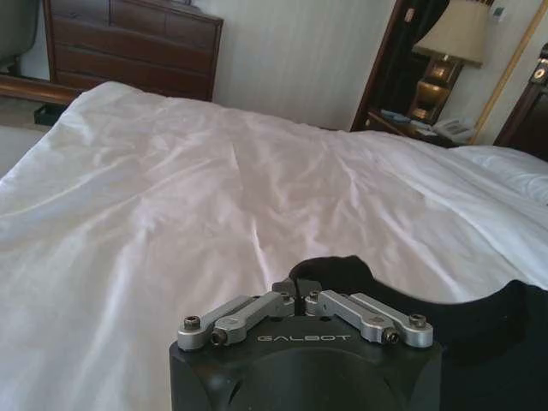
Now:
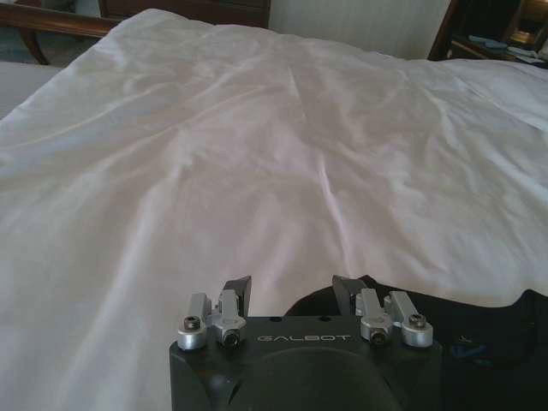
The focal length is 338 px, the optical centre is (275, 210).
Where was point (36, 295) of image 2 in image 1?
[47, 328]
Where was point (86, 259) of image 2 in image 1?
[80, 302]
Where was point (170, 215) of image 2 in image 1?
[140, 268]
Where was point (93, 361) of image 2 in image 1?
[94, 370]
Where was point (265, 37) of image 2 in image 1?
[210, 111]
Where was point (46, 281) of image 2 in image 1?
[53, 318]
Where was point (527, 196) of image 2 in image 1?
[402, 247]
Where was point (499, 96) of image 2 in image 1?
[396, 166]
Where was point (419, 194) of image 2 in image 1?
[325, 248]
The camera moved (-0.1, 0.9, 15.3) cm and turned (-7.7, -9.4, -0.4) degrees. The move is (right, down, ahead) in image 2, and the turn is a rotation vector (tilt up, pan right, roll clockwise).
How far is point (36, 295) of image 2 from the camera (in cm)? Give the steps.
Match in image 1: (47, 328)
Lens distortion: small
Without the rotation = (47, 328) rotated by (7.7, 9.4, 0.4) degrees = (126, 270)
Shift in x = 126 - 36 = 90 px
Pixels from centre = 126 - 275 = -149 px
Depth = (focal length · move right - pixels from centre · move ahead) / shift = (338 · (-0.1) - (-149) · 15.3) / 90 = (-33.8 - (-2279.7)) / 90 = 2245.9 / 90 = 25.0 cm
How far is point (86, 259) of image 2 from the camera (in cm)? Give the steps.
Match in image 1: (80, 302)
Lens distortion: small
Without the rotation = (80, 302) rotated by (7.7, 9.4, 0.4) degrees = (151, 249)
Shift in x = 151 - 86 = 65 px
Pixels from centre = 151 - 275 = -124 px
Depth = (focal length · move right - pixels from centre · move ahead) / shift = (338 · (-0.1) - (-124) · 15.3) / 65 = (-33.8 - (-1897.2)) / 65 = 1863.4 / 65 = 28.7 cm
